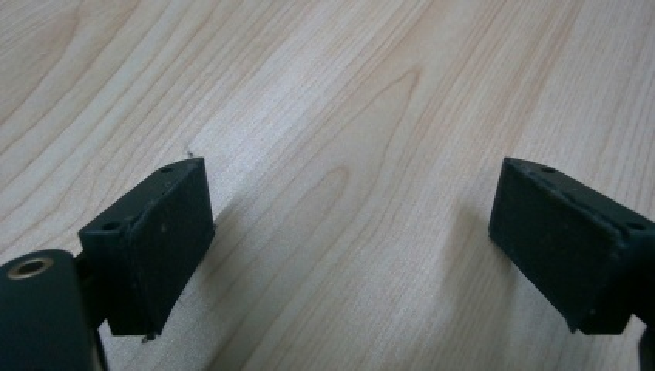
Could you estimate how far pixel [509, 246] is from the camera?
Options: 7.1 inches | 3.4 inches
3.4 inches
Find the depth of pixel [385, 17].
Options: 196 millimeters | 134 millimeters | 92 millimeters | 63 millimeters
134 millimeters
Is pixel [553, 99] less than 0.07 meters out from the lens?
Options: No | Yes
No
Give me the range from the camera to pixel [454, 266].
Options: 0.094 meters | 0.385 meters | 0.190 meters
0.094 meters
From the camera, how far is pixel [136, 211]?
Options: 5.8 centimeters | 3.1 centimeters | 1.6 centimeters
5.8 centimeters
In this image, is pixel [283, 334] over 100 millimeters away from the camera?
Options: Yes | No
No
